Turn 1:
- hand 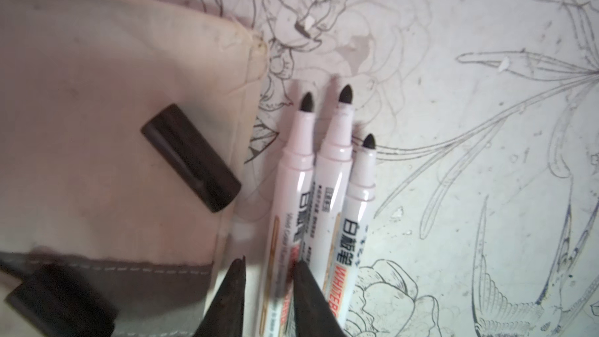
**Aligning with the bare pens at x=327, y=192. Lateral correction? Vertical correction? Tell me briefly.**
Shift 2.4cm right and 3.4cm up.

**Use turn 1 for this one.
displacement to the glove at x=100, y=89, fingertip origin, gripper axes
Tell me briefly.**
5.1cm left, 7.1cm up and 0.8cm forward, relative to the hand.

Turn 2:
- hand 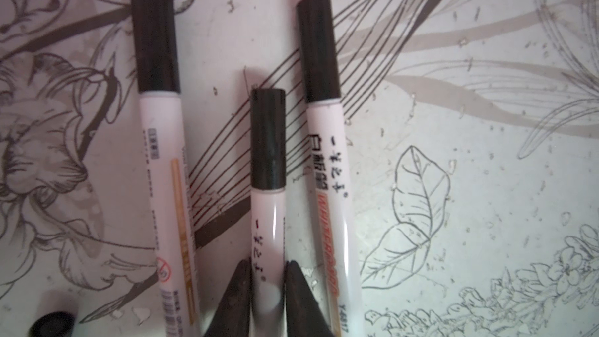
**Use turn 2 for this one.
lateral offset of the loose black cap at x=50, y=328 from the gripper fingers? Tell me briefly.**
8.1cm left, roughly.

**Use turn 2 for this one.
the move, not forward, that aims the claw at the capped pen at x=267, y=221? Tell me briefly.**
Move 0.1cm right and 2.8cm up.

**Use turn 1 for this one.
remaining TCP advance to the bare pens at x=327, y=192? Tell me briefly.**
Approximately 0.8cm.

